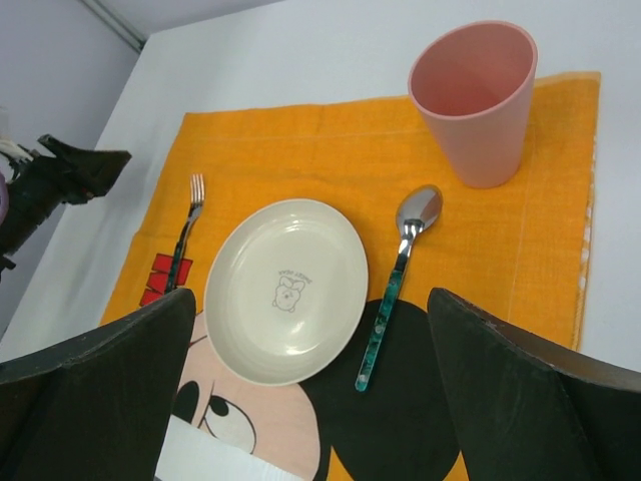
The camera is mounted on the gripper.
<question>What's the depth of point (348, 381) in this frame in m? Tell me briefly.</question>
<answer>The estimated depth of point (348, 381) from the camera is 0.364m.</answer>
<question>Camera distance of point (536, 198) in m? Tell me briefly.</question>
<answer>Relative to the camera, point (536, 198) sits at a depth of 0.345m.</answer>
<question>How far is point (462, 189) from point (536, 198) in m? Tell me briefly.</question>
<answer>Point (536, 198) lies at a distance from point (462, 189) of about 0.066m.</answer>
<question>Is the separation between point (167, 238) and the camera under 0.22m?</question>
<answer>no</answer>
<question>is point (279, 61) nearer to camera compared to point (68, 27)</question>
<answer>yes</answer>
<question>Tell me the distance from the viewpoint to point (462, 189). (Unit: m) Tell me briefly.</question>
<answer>From the viewpoint of this photo, point (462, 189) is 0.381m away.</answer>
